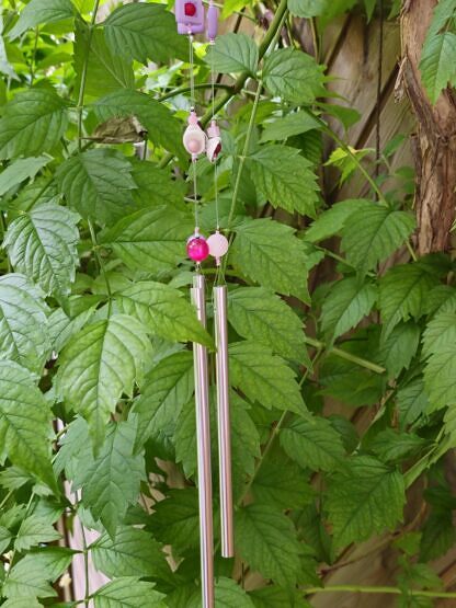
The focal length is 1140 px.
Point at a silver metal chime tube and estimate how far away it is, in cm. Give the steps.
Pixel: (223, 421)
Edge pixels: (218, 287), (227, 557)
Span in the image = √((227 − 218)² + (557 − 287)²) = 270 px
Actual span ≈ 20.2 cm
Depth = focal length × actual span / span in the image = 1140 × 20.2 / 270 = 85.3 cm
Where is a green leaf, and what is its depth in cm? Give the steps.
Pixel: (101, 368)
Edge pixels: (82, 414), (125, 314)
Span in the image = √((125 − 82)² + (414 − 314)²) = 109 px
Actual span ≈ 7.7 cm
Depth = focal length × actual span / span in the image = 1140 × 7.7 / 109 = 80.5 cm
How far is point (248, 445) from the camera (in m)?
0.935
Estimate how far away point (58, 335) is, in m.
0.928
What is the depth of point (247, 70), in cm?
108.5
